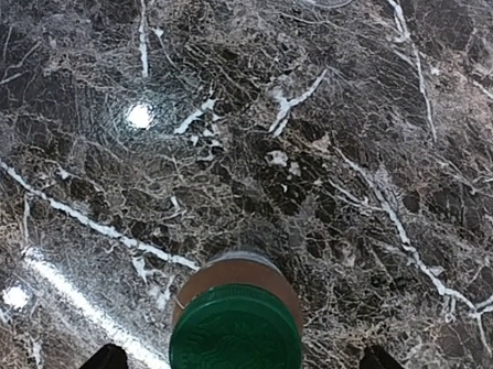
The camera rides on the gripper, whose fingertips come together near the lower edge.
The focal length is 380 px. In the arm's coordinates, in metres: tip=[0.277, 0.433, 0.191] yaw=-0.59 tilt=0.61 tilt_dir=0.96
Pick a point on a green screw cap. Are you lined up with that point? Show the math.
Green screw cap: at (235, 354)
Where the gripper would land if it went straight down: (242, 361)
Gap right in the image ≈ -0.003 m
Gap up in the image ≈ 0.002 m
Image right, in the arm's axes = (cos(yaw), sin(yaw)) = (cos(-0.59), sin(-0.59)) = (0.831, -0.556)
Image up, in the arm's axes = (-sin(yaw), cos(yaw)) = (0.556, 0.831)
Move = gap right × image right + gap up × image up = -0.003 × (0.831, -0.556) + 0.002 × (0.556, 0.831) = (-0.001, 0.003) m
New position = tip + move = (0.277, 0.433) + (-0.001, 0.003) = (0.276, 0.436) m
Distance to move = √((-0.001)² + 0.003²) = 0.003 m
Lined up (within 0.02 m)? 0.003 < 0.02, so yes
